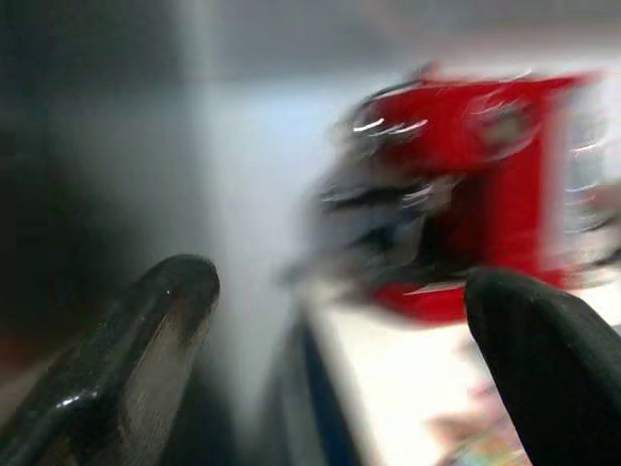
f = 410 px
Q: Say which is nearer to the lens: the surface at x=588, y=313 or the surface at x=575, y=183.
A: The surface at x=588, y=313
Q: Not the pixel distance, the real one: how far is the surface at x=391, y=95 from the surface at x=575, y=183? Round it. Write numbers in words.
A: Twenty-five centimetres
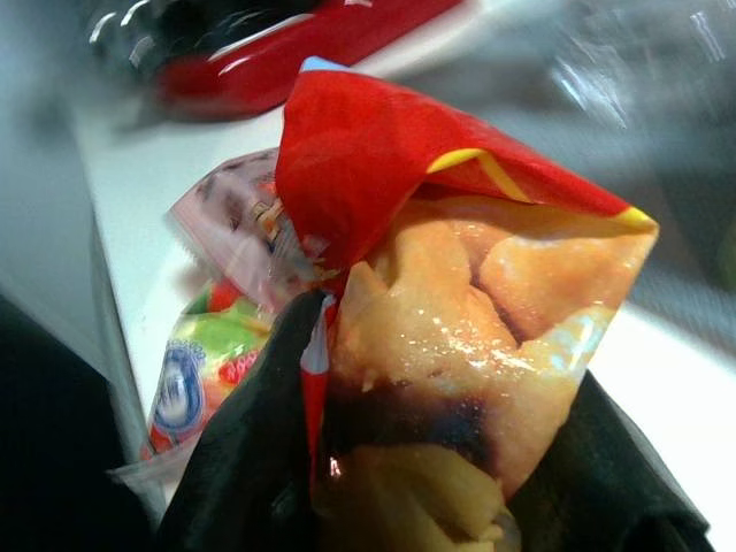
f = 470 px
Q: Say which is nearer to the lens: the surface at x=359, y=59 or the snack bag at x=460, y=312.
A: The snack bag at x=460, y=312
Q: Not the pixel distance, the real one: how far is the snack bag at x=460, y=312 from the surface at x=96, y=37? Round it. Write numbers in words.
A: Thirty-two centimetres
